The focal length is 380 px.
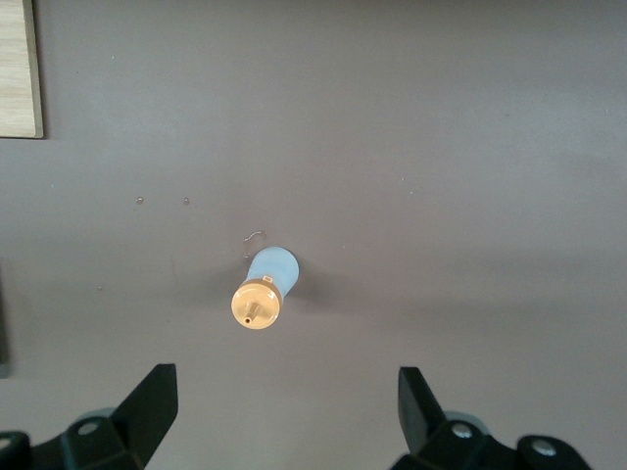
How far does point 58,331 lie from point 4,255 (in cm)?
14.2

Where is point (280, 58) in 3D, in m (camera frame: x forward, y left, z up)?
(0.516, 0.048, 0.244)

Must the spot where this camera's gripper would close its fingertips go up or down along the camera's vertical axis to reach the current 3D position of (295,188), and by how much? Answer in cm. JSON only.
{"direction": "up", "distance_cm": 12.9}

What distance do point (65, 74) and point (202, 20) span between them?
0.210 meters

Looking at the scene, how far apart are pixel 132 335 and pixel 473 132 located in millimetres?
594

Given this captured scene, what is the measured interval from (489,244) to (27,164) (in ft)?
2.251

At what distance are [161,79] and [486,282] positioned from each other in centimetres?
55.2

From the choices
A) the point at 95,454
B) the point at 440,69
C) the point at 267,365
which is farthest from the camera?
the point at 267,365

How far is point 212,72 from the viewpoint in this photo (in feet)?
1.713

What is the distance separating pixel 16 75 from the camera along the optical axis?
51.3 centimetres

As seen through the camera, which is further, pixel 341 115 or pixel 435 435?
pixel 341 115

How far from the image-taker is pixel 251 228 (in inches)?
21.96

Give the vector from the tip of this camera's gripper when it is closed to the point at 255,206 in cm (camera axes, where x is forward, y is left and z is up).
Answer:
(38.8, 7.8, 10.4)

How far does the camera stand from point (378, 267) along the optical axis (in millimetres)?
563

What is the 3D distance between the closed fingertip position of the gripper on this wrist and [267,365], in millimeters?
459

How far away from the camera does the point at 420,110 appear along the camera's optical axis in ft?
1.716

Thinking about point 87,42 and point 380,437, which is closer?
point 87,42

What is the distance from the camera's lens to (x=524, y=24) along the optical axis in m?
0.501

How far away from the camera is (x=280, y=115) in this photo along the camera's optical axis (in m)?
0.529

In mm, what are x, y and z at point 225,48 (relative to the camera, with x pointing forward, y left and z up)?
(516, 124, 258)

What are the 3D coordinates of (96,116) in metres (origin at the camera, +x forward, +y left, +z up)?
(0.536, 0.313, 0.172)

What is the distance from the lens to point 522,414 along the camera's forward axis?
598 millimetres

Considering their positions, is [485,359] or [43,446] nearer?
[43,446]

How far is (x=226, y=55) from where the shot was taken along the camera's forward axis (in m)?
0.517

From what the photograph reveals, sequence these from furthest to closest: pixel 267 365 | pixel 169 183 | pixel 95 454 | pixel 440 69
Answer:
pixel 267 365, pixel 169 183, pixel 440 69, pixel 95 454

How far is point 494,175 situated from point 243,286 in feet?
1.249

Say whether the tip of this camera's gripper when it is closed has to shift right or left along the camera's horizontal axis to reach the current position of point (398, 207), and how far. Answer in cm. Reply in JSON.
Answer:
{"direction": "right", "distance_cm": 12.9}
